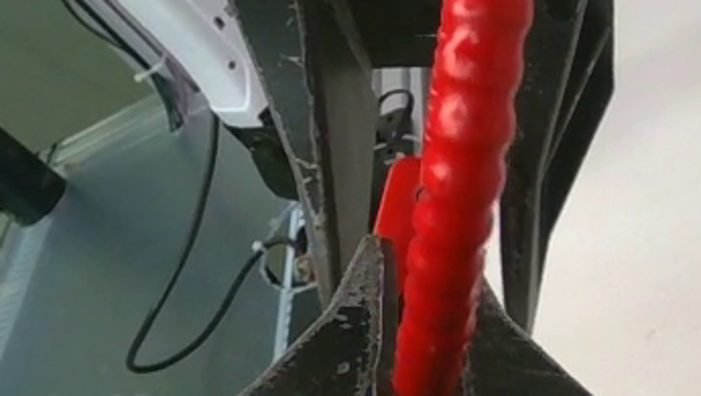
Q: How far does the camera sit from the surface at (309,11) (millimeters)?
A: Roughly 190 millimeters
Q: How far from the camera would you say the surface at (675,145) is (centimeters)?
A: Roughly 55.7 centimeters
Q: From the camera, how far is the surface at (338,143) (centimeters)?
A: Roughly 20.4 centimeters
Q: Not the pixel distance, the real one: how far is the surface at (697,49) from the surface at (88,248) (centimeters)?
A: Roughly 61.0 centimeters
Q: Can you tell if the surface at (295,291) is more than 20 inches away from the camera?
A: Yep
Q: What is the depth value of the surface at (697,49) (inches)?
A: Roughly 23.5 inches
